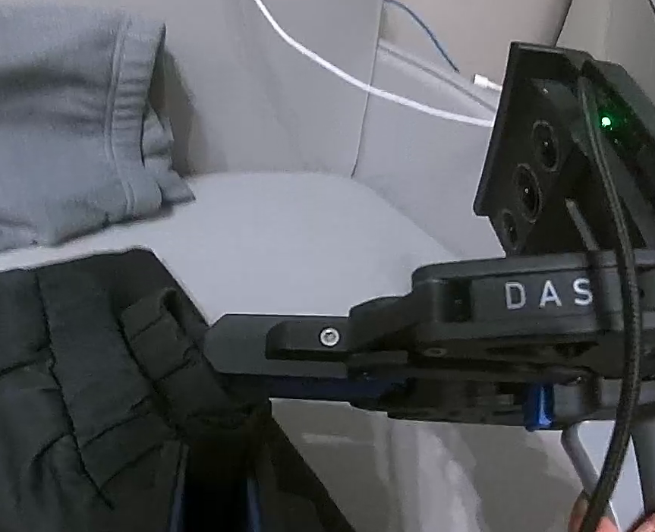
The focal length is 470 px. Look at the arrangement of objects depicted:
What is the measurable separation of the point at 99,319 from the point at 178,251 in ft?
0.45

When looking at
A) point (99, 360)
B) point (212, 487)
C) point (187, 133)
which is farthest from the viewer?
point (187, 133)

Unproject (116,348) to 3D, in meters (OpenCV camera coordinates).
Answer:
(-0.121, 0.046, 0.248)

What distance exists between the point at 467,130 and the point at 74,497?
548 millimetres

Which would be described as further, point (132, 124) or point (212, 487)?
point (132, 124)

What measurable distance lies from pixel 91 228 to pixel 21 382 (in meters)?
0.17

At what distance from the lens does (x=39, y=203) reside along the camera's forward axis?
0.31 m

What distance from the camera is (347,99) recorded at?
0.63 meters

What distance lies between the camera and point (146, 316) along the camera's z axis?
0.27 meters

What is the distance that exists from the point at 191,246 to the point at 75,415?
217 millimetres

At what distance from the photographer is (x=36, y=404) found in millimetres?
210

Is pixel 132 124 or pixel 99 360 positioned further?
pixel 132 124

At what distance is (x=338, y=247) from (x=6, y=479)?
38.6cm

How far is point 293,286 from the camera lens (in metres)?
0.41

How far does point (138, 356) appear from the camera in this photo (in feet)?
0.83

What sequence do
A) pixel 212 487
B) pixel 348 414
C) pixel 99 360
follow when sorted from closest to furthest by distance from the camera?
pixel 212 487 → pixel 99 360 → pixel 348 414

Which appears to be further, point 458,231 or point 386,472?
point 458,231

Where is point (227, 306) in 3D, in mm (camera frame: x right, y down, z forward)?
(-77, 31, 357)

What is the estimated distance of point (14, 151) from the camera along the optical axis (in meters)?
0.30

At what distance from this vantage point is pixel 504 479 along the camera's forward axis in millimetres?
325

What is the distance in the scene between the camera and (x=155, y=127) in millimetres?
397

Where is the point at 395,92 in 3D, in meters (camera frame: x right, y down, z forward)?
(0.102, -0.241, 0.622)

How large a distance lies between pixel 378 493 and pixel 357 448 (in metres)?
0.04
